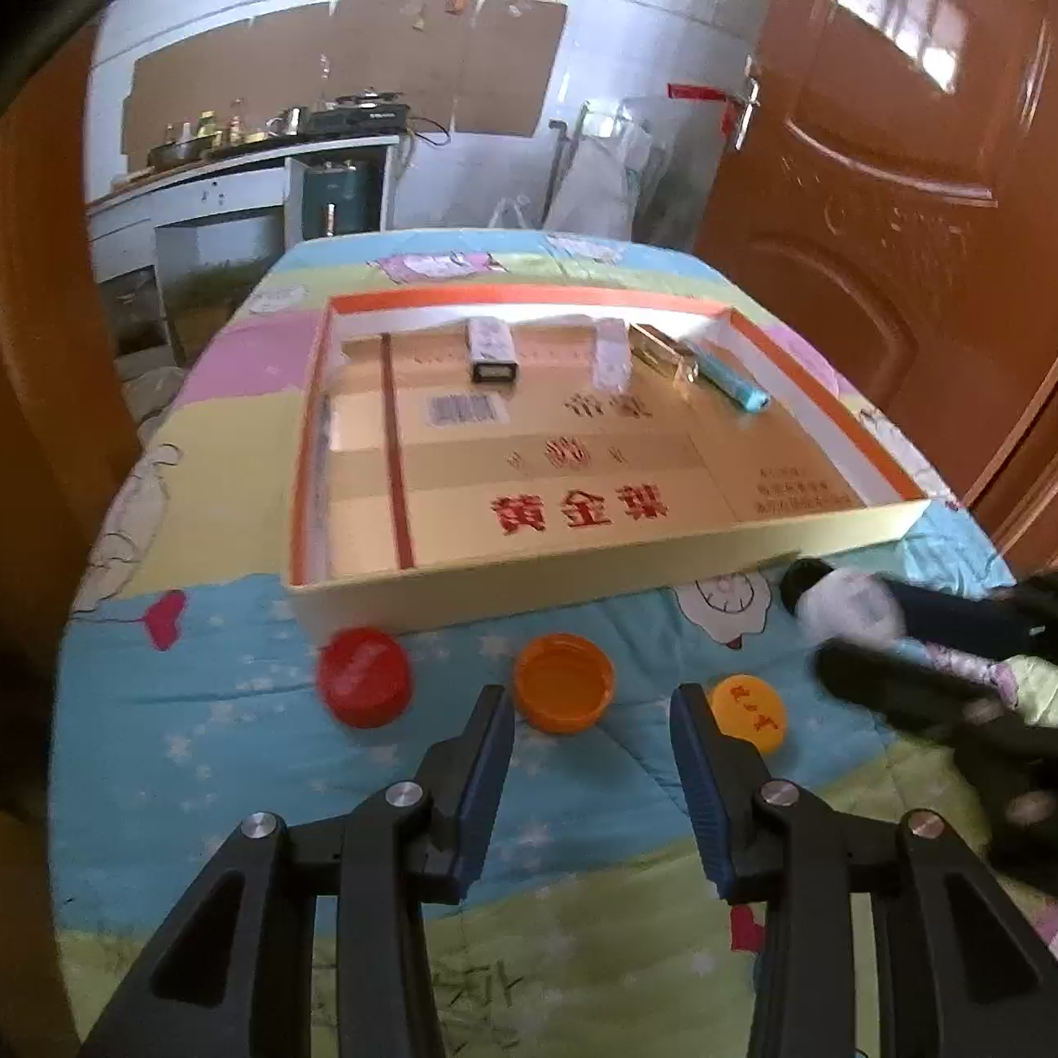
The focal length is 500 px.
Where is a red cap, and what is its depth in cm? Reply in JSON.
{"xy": [363, 674], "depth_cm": 13.2}
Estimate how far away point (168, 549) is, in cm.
14.7
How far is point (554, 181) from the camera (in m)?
1.527
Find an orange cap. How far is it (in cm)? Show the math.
Position in the image: (561, 674)
Edge pixels: (513, 683), (613, 683)
Apparent size = 613 - 513 = 100 px
Real size: about 3.0 cm
Distance from the camera = focal length * real size / apparent size = 500 * 3.0 / 100 = 15.0 cm
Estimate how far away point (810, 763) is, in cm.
15.5
